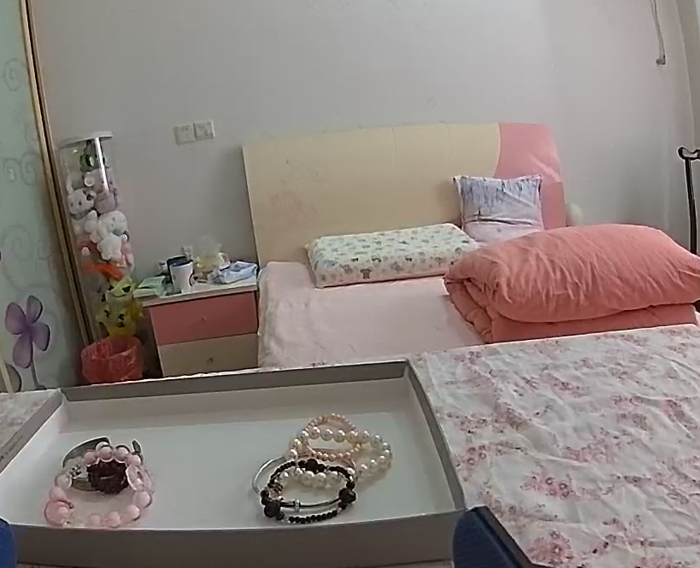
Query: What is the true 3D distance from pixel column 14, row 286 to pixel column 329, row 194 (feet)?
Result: approx 4.4 ft
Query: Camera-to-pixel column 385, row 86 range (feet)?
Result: About 7.6 ft from the camera.
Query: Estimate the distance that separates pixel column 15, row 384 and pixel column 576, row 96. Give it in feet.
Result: That's roughly 9.3 ft.
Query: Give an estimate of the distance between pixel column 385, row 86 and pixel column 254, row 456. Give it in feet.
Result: Somewhere around 7.2 ft.
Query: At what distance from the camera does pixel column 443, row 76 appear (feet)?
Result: It's about 7.6 ft away.
